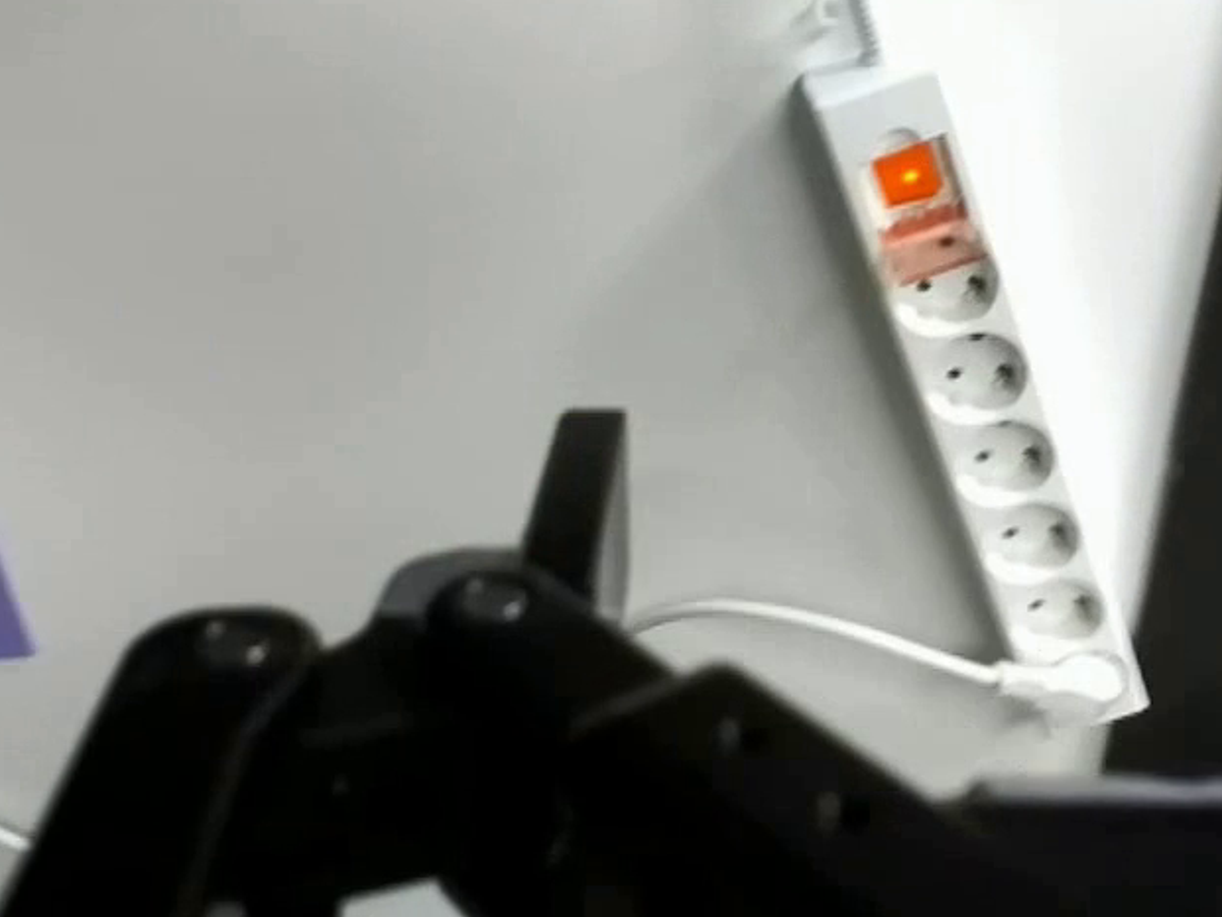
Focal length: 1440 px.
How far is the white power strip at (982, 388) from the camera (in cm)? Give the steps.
Real size ~ 4.5 cm
Edges: (921, 411), (1030, 371)
Apparent size = sqrt((1030 - 921)**2 + (411 - 371)**2) = 116 px
Distance from the camera = focal length * real size / apparent size = 1440 * 4.5 / 116 = 55.9 cm
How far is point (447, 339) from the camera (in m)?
0.574
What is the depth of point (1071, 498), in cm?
59.2
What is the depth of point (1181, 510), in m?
0.644
